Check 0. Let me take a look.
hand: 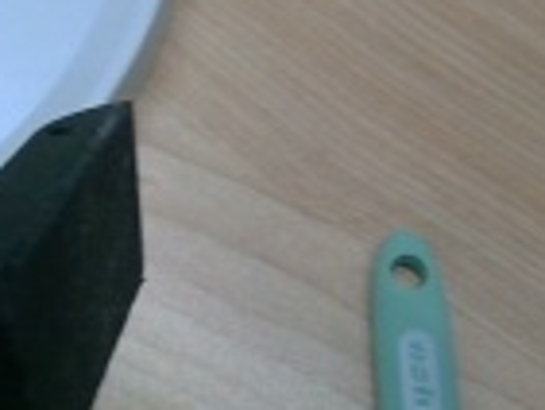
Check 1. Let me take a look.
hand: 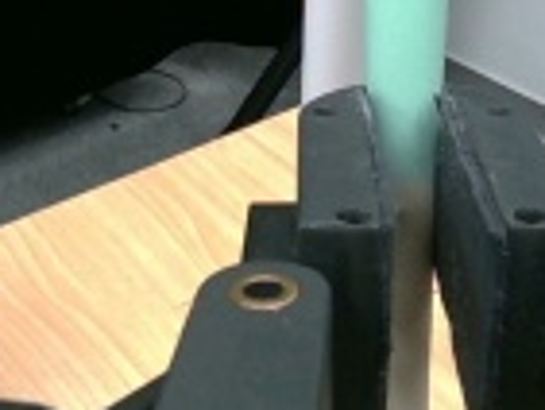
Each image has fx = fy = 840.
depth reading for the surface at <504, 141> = 89 millimetres
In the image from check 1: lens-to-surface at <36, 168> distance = 1790 millimetres
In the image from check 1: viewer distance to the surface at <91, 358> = 530 millimetres
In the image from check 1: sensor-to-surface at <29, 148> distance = 1851 millimetres
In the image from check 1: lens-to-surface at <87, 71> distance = 1784 millimetres
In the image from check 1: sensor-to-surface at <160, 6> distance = 1803 millimetres
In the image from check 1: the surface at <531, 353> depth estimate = 80 millimetres
